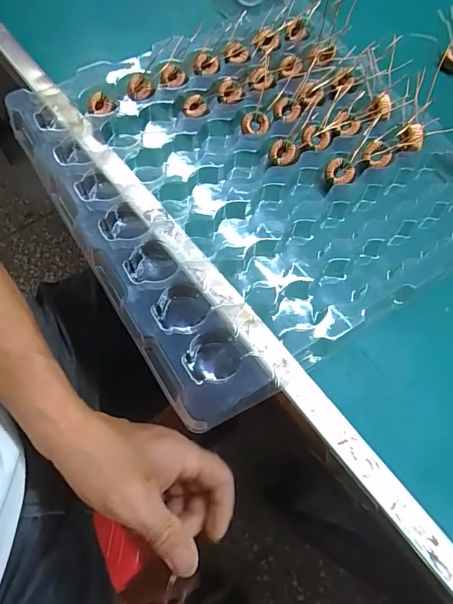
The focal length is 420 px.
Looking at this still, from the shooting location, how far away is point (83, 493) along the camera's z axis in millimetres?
276

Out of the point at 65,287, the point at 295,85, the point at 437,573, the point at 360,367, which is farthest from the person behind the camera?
the point at 65,287

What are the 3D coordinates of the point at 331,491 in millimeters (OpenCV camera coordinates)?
(212, 383, 850)

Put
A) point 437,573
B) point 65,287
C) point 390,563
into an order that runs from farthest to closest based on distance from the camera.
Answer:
1. point 390,563
2. point 65,287
3. point 437,573

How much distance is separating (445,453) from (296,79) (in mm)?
303

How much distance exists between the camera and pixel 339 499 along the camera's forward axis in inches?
33.41

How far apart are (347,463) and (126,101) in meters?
0.307

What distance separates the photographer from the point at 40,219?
1.142 meters

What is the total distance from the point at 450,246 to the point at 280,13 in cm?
26.3

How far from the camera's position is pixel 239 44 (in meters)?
0.365

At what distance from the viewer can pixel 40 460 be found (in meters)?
0.315

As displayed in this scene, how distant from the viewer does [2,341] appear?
0.301 meters

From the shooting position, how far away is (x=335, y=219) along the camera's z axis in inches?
12.39

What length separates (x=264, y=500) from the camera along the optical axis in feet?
2.847

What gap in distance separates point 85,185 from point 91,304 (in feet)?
0.678

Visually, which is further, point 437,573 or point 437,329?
point 437,329

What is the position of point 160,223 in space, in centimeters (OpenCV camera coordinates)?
(-4.8, -5.7, 30.0)

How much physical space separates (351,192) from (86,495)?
285 mm

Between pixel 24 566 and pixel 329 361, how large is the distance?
27.0cm

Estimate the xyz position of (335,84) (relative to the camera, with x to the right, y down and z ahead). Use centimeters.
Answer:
(9.1, -18.4, 35.5)

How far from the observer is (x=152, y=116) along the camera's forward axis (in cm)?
33.5

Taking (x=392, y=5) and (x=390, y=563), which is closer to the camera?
(x=392, y=5)

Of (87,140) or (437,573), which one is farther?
(87,140)
